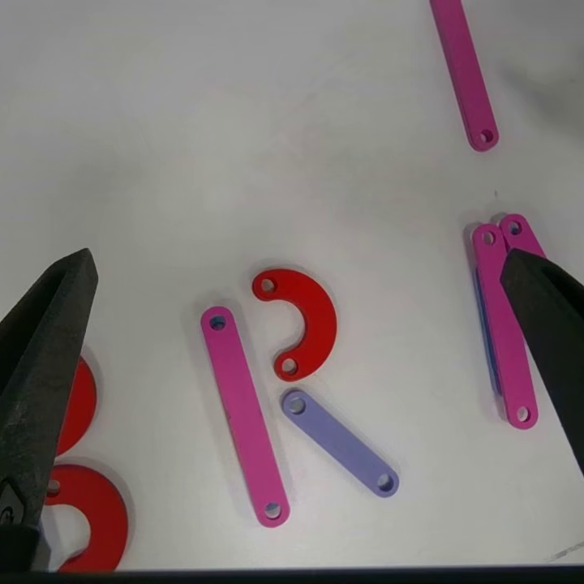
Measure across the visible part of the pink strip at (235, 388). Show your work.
Physical span: about 13.2 cm
Edges: (212, 307), (276, 526)
Apparent span = sqrt((276 - 212)^2 + (526 - 307)^2) = 228 px
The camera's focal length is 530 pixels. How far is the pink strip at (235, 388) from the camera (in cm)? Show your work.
Distance = focal length * physical span / apparent span = 530 * 13.2 / 228 = 30.7 cm
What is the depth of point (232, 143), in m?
0.33
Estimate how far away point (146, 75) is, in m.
0.33
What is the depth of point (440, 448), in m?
0.33
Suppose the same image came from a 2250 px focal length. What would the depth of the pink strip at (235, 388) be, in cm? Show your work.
Distance = focal length * physical span / apparent span = 2250 * 13.2 / 228 = 130.3 cm
